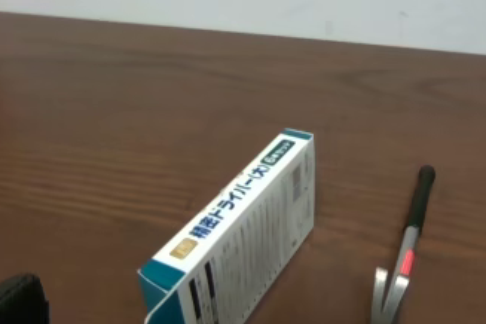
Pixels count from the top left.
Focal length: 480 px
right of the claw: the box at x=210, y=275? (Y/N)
N
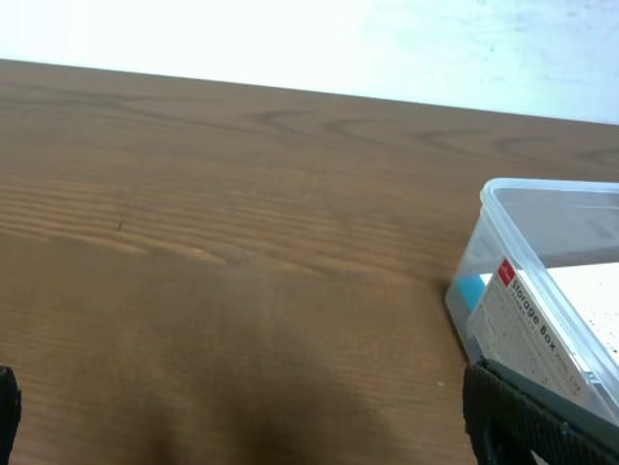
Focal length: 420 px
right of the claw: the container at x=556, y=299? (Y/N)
Y
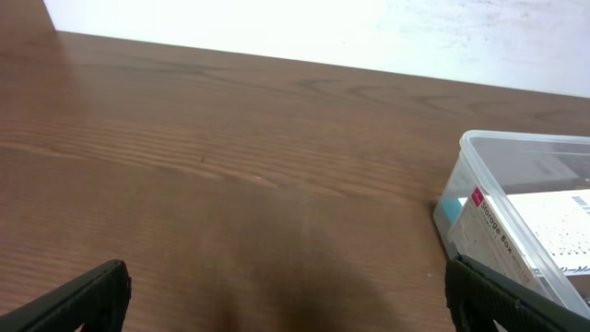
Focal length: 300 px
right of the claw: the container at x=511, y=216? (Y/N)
Y
